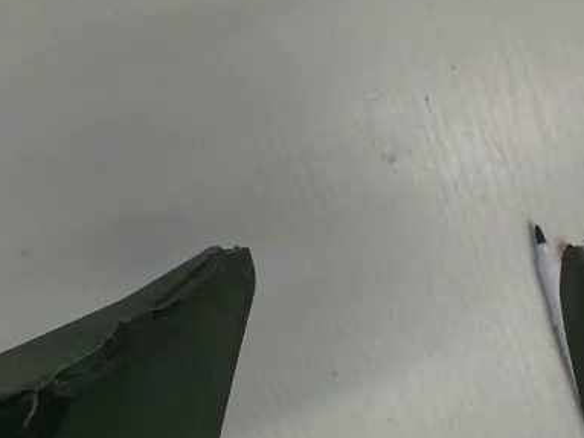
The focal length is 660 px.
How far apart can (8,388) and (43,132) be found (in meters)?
0.178

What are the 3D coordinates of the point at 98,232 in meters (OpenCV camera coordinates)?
(-0.065, 0.004, 0.243)

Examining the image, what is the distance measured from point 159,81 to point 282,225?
0.065 metres

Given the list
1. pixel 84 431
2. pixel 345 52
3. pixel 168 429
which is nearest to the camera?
pixel 84 431

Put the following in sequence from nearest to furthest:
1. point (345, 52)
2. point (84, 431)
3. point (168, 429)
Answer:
point (84, 431)
point (168, 429)
point (345, 52)

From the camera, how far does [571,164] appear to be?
23.4cm

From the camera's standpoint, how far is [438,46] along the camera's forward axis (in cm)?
22.9

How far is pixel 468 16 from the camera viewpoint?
22.7cm

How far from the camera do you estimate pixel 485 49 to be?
229 mm

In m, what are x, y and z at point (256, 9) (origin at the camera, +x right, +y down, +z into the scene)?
(-0.012, -0.072, 0.230)

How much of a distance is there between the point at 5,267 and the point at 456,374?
0.534 feet

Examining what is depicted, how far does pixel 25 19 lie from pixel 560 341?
220mm

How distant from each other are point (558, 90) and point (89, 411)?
20.2 centimetres

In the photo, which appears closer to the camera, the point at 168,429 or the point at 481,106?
the point at 168,429

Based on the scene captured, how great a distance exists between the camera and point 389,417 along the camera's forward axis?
0.249m

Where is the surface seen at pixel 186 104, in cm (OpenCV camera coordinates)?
(-3.5, -4.0, 23.5)

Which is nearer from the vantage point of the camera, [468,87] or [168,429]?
[168,429]

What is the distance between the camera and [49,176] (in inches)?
9.46

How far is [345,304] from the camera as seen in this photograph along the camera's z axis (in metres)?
0.244

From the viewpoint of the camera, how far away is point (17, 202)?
0.793 feet

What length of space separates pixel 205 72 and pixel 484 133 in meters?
0.101

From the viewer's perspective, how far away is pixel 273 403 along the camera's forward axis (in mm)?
250

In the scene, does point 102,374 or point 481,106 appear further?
point 481,106
